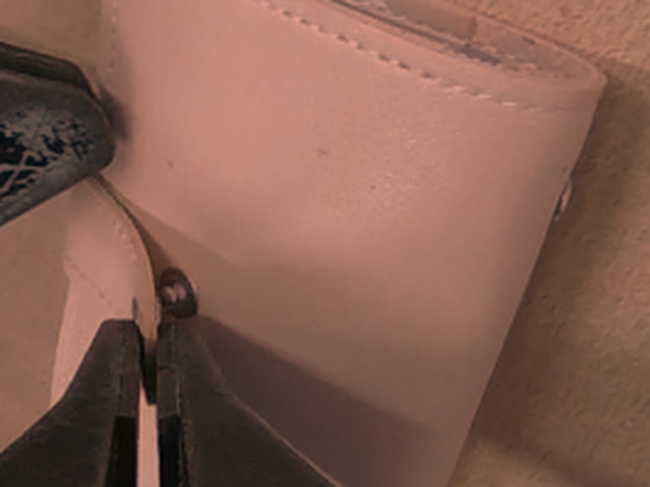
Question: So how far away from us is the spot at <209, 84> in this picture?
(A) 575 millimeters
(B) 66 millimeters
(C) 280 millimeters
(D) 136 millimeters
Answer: D

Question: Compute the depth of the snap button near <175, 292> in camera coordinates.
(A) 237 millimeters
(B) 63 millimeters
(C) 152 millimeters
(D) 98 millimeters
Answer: C

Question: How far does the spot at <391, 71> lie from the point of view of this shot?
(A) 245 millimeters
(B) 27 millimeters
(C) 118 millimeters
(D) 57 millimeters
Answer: C

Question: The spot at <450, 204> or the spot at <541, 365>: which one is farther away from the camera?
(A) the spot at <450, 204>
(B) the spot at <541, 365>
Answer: B

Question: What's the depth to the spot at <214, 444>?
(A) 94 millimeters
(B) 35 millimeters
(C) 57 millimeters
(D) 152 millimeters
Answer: A

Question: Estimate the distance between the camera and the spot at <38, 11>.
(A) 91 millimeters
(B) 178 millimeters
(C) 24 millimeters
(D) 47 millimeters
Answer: B

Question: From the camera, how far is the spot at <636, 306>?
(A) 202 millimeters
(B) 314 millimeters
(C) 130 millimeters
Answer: C

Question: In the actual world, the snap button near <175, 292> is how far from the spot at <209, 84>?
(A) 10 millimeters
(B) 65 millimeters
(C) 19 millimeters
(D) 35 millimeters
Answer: D

